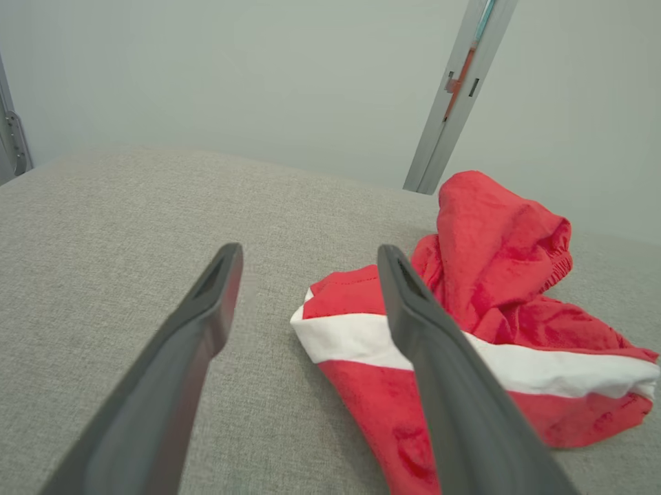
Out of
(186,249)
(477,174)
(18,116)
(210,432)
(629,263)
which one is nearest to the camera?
(210,432)

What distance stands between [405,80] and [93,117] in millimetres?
712

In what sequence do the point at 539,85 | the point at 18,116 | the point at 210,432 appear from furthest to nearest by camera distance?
the point at 18,116
the point at 539,85
the point at 210,432

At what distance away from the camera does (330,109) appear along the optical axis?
70.0cm

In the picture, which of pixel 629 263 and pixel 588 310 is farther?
pixel 629 263

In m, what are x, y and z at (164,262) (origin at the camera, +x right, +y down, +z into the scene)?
(-0.133, 0.012, 0.257)

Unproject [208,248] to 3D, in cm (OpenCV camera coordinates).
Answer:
(-10.4, 0.1, 27.9)

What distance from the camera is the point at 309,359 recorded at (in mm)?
221

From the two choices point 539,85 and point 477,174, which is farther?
point 539,85

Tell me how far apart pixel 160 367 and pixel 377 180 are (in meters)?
0.757

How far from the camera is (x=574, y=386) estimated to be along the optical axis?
183 millimetres

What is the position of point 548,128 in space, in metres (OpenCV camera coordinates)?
(0.442, -0.242, 0.704)

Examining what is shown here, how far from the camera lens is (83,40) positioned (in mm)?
632

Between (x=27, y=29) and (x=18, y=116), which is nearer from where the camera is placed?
(x=27, y=29)

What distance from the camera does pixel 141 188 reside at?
0.337 meters

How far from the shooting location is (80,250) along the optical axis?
0.250m

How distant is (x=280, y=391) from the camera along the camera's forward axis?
20.2cm

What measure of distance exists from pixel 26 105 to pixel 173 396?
1.030m

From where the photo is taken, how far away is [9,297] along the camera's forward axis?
0.671ft

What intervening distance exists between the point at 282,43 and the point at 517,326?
2.088 ft

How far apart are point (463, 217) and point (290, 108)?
0.541m

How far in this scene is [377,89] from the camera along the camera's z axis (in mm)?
675

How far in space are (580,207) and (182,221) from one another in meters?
0.866
